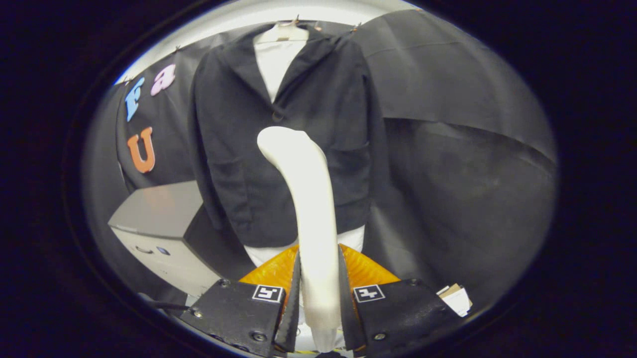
Work out how far the garment steamer at (x=306, y=199) is from the camera's viewpoint. (in cm)

11

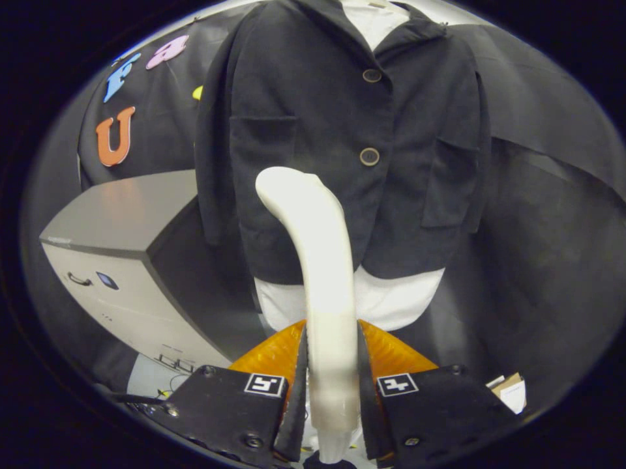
Work out how far the garment steamer at (x=312, y=221) is from the camera's viewpoint. (in cm)

12

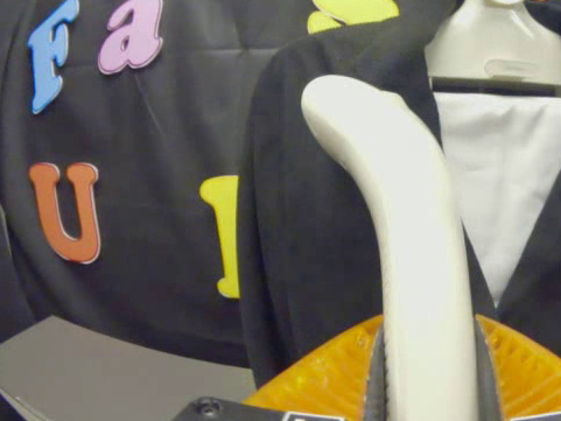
Work out how far pixel (x=324, y=332) is from the camera's viewpoint. (in cm)

27

